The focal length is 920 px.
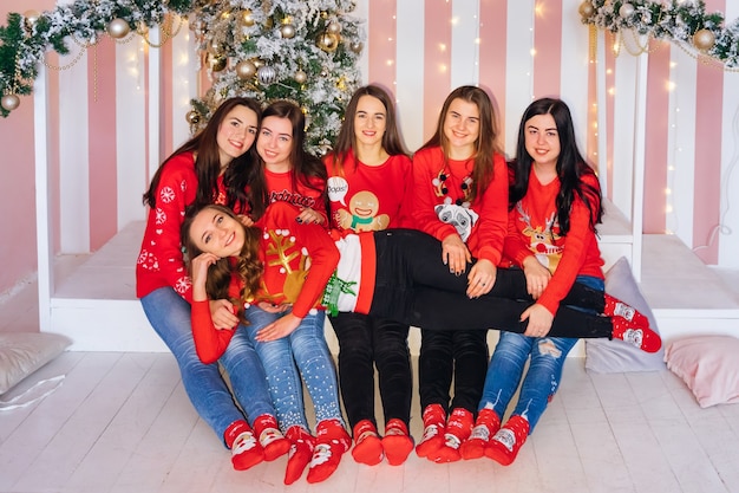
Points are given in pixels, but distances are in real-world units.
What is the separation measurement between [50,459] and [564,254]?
1688 millimetres

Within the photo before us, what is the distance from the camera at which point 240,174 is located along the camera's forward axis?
126 inches

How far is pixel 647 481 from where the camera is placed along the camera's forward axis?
8.20 feet

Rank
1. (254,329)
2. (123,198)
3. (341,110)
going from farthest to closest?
1. (123,198)
2. (341,110)
3. (254,329)

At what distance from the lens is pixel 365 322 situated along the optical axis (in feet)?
9.93

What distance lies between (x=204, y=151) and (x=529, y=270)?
1167 mm

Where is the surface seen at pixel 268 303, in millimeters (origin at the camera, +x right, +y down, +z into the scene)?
(-333, 187, 3047)

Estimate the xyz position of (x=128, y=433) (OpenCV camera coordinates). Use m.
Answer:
(-0.73, 0.57, 2.81)

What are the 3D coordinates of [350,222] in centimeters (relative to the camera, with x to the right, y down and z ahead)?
(-7, -8, 328)

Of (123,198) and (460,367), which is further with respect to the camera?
(123,198)

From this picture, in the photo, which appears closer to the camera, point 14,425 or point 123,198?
point 14,425

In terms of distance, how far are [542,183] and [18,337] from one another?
195cm

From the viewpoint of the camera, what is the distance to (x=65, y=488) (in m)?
2.46

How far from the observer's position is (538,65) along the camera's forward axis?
4605mm

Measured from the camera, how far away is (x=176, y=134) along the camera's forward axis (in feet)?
15.1

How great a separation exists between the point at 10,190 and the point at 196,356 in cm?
181

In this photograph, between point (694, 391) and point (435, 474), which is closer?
point (435, 474)

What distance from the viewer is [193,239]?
9.62ft

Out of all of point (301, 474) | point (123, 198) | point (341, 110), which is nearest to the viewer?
point (301, 474)

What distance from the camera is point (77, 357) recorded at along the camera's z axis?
3.42 metres

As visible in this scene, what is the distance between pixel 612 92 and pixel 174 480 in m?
2.95

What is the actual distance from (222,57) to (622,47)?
1.88 meters

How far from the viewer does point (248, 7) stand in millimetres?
3629
